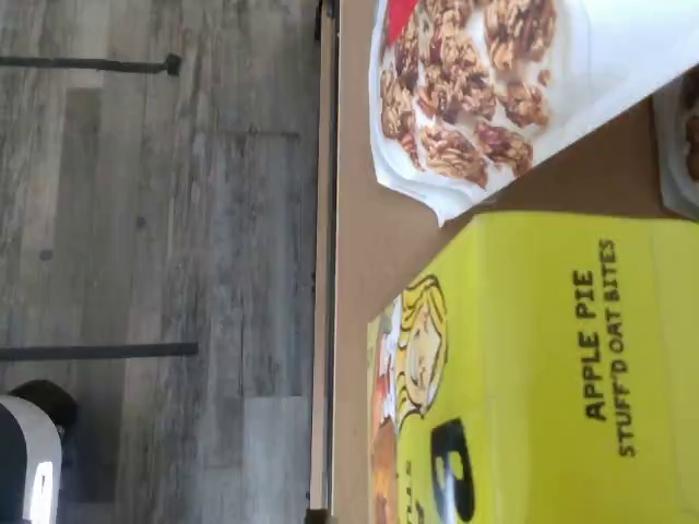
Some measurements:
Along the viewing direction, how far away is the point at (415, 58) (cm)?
23.3 cm
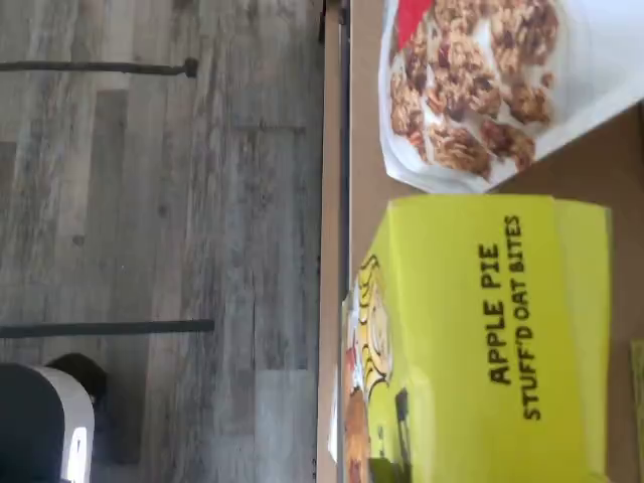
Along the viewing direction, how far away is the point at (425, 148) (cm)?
25.5 cm
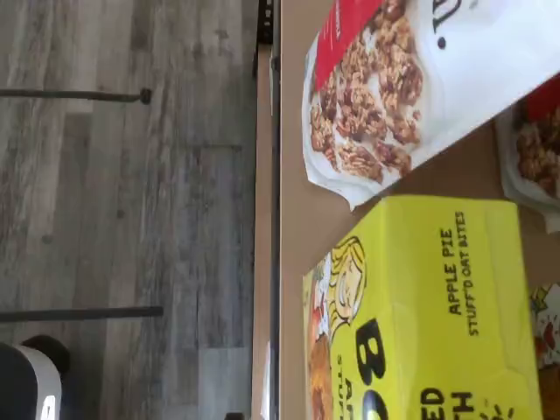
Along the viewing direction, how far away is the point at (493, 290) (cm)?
17.1 cm
